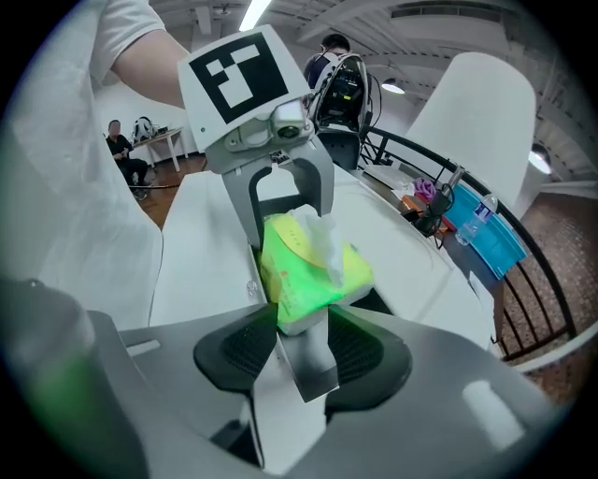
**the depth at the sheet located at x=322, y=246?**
roughly 12.0 centimetres

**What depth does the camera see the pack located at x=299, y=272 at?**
roughly 11.0 centimetres

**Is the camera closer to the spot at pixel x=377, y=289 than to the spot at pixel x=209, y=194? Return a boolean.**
true

